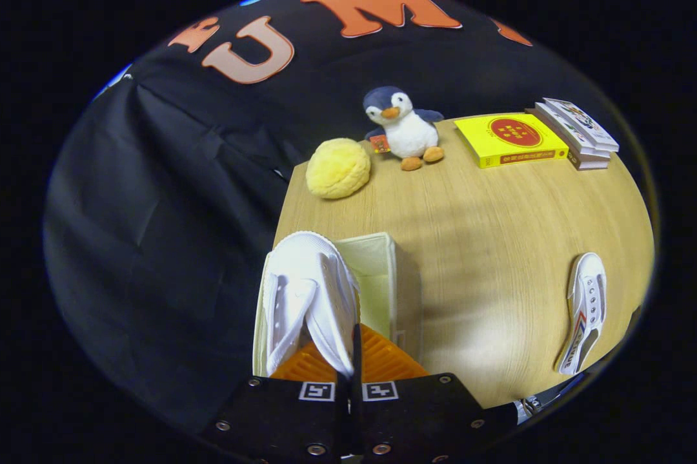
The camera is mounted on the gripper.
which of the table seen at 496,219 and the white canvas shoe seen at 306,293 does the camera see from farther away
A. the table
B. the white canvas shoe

A

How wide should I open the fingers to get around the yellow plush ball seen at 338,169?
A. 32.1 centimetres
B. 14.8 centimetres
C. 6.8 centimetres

B

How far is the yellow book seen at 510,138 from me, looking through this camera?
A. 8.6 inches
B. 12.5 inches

B

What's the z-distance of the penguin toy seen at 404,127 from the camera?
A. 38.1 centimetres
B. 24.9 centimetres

A

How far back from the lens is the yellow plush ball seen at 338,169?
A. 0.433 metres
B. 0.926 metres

A

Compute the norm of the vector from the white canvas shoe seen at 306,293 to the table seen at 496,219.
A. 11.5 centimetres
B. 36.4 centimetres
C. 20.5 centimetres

B

